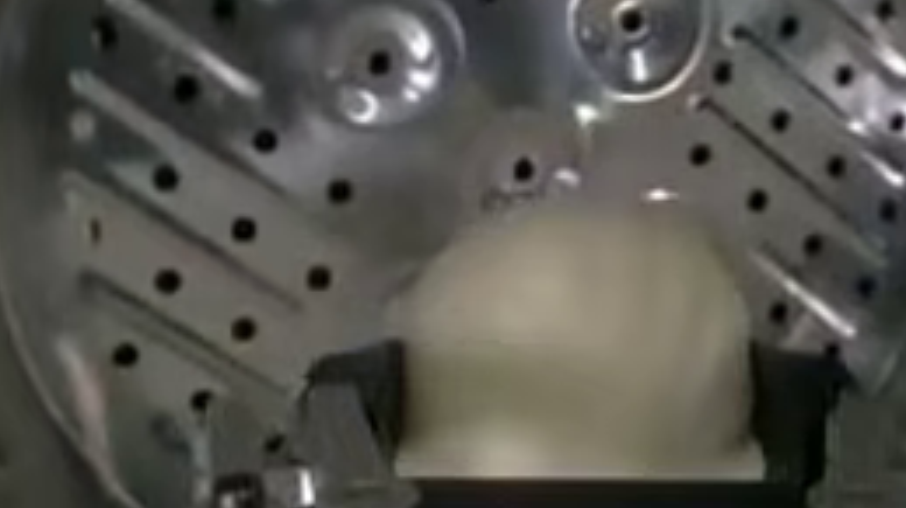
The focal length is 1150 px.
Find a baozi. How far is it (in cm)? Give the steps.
Pixel: (571, 345)
Edge pixels: (404, 338), (750, 338)
Apparent size = 750 − 404 = 346 px
Physical size ≈ 6.9 cm
Depth = focal length × physical size / apparent size = 1150 × 6.9 / 346 = 22.9 cm
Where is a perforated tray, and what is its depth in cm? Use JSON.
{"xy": [446, 47], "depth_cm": 30.3}
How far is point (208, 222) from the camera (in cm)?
29.7
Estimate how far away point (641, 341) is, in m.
0.218
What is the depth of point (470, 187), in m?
0.312
